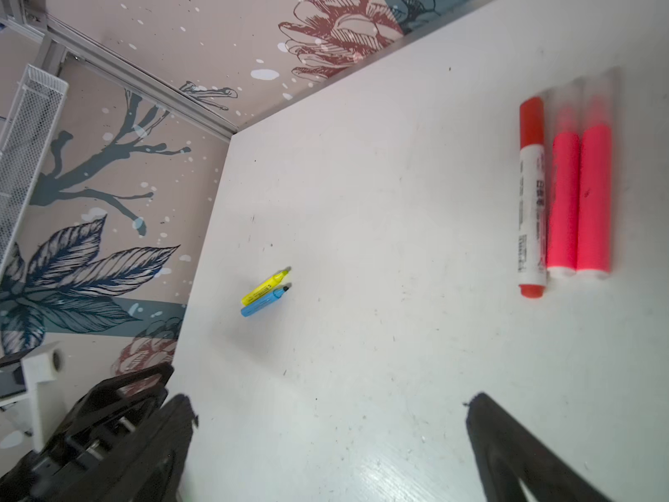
Operator: Measuring horizontal pixel position from the image's left edge, is the yellow pen at pixel column 275, row 279 nearer to that edge than the red cap at pixel column 531, row 110?
Robot: Yes
Operator: If the photo is trimmed a little at a time from the bottom, which of the red cap at pixel column 531, row 110 or the yellow pen at pixel column 275, row 279 gets cut off first?
Robot: The yellow pen
Operator: If the arms must not cross, with one working from the image's left and the other from its right, which object goes to the left arm, the red cap at pixel column 531, row 110 or the yellow pen at pixel column 275, row 279?
Robot: The yellow pen
Operator: Would an on-camera flash light the red cap at pixel column 531, row 110 more strongly than the yellow pen at pixel column 275, row 279?
Robot: Yes
Operator: In a depth visualization where nearer surfaces are drawn brighter, which would appear darker, the red cap at pixel column 531, row 110 or the yellow pen at pixel column 275, row 279?
Robot: The yellow pen
